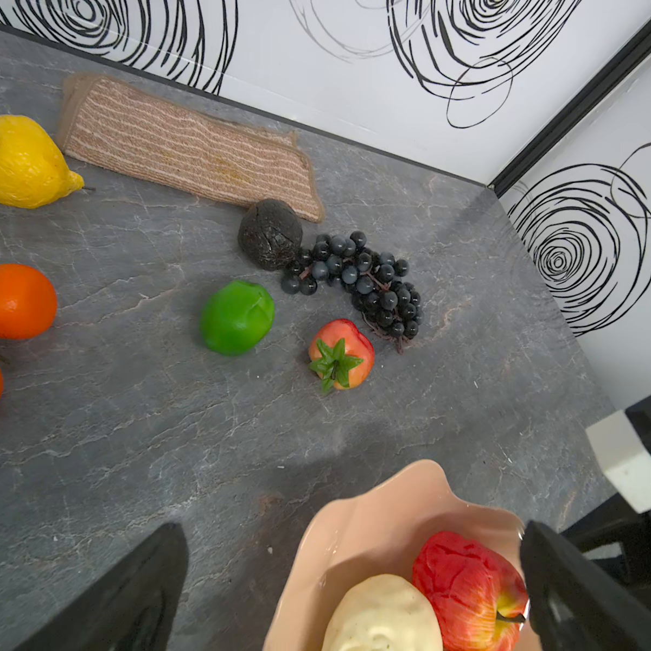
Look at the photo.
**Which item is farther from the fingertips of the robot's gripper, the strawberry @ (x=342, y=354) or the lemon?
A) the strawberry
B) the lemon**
B)

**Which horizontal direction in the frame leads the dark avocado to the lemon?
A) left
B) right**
A)

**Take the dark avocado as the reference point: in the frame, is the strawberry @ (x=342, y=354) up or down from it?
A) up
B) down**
B)

